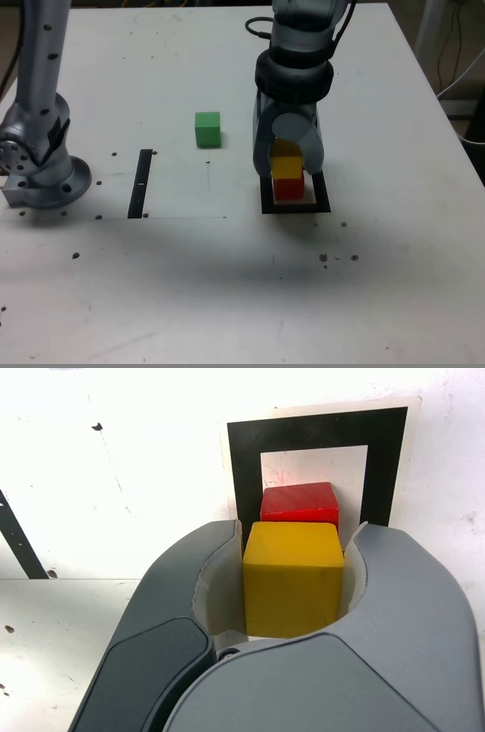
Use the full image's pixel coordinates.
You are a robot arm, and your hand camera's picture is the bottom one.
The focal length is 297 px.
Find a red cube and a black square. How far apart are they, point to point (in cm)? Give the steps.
Red cube: at (301, 504), depth ≈ 15.8 cm
Black square: at (318, 430), depth ≈ 16.6 cm
Offset in the image plane ≈ 4.4 cm
Depth offset = 16.6 − 15.8 = 0.8 cm
Distance = √(offset in the image plane² + depth offset²) = √(4.4² + 0.8²) = 4.5 cm
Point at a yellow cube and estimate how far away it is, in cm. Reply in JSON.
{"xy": [295, 577], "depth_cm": 11.9}
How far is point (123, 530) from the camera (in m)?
0.216
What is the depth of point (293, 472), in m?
0.180
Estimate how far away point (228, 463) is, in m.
0.181
